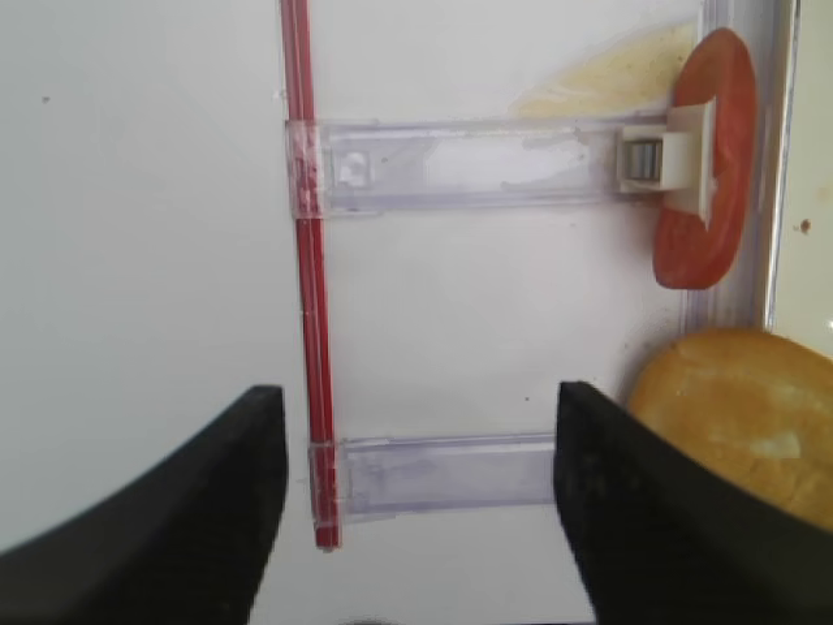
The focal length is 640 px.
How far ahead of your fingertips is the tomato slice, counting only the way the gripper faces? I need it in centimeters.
Approx. 11.0 centimetres
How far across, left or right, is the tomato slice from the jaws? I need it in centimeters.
9.8 centimetres to the right
